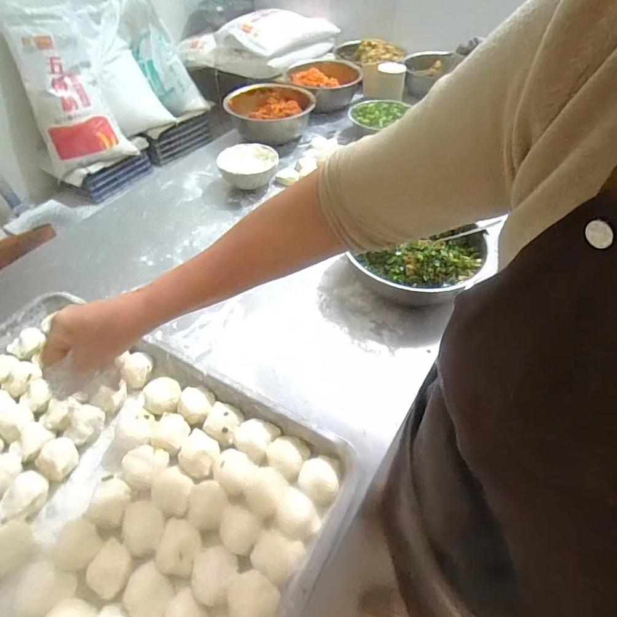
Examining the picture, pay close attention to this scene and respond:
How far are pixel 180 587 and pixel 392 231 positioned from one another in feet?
1.403

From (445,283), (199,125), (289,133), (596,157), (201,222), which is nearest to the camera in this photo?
(596,157)

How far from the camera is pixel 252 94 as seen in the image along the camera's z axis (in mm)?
1113

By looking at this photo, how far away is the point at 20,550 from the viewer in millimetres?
427

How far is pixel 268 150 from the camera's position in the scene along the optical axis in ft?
3.010

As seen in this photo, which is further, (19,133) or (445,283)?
(19,133)

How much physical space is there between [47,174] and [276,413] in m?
2.123

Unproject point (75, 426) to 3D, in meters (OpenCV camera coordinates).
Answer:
(-0.307, 0.155, 0.501)

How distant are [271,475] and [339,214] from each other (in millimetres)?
316

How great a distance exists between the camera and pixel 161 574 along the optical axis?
0.405m

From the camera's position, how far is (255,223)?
358mm

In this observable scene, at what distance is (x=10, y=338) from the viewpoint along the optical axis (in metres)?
0.599

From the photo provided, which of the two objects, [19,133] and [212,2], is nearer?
[19,133]

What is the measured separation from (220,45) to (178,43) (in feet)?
1.209

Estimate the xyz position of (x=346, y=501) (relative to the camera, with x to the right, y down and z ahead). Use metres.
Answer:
(0.042, 0.211, 0.414)

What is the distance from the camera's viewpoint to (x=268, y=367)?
585mm

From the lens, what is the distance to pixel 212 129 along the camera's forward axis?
7.567 feet

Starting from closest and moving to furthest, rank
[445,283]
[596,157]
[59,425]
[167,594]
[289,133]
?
[596,157] < [167,594] < [59,425] < [445,283] < [289,133]

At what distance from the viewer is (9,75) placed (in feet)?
5.502

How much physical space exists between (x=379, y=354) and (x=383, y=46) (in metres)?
1.130

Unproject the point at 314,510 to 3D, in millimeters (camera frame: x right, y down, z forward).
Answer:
(7, 231, 434)

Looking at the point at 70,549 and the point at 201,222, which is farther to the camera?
the point at 201,222

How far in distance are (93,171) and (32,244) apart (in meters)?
1.299
